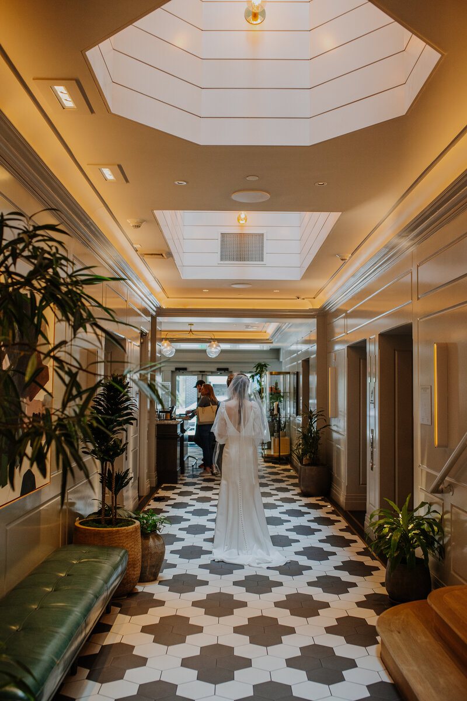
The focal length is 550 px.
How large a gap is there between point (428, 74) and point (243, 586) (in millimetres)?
3959

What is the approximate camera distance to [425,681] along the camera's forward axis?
269cm

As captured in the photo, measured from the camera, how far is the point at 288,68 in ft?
11.1

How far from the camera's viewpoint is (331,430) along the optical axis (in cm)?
874

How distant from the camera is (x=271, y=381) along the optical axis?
51.0 ft

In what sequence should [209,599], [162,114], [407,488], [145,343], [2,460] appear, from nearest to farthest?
[2,460] < [162,114] < [209,599] < [407,488] < [145,343]

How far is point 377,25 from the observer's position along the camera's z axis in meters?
3.11

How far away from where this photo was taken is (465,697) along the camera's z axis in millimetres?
2496

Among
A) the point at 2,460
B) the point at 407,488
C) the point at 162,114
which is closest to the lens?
the point at 2,460

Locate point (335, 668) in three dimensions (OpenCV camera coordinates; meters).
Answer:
(0.60, 1.87, 3.24)

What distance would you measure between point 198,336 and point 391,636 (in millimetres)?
13115

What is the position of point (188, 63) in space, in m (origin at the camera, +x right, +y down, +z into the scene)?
(-0.28, -1.76, 3.37)

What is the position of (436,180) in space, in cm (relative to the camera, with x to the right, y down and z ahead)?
(148, -124, 401)

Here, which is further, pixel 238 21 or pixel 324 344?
pixel 324 344

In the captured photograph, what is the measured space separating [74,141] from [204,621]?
3380mm

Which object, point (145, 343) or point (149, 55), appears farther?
point (145, 343)

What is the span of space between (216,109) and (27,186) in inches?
49.6

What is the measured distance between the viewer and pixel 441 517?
387cm

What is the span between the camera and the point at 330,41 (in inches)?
130

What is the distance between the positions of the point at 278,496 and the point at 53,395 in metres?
5.48

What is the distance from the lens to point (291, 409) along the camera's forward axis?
12.8m

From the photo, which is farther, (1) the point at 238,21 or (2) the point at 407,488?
(2) the point at 407,488

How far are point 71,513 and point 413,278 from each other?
3.34 metres
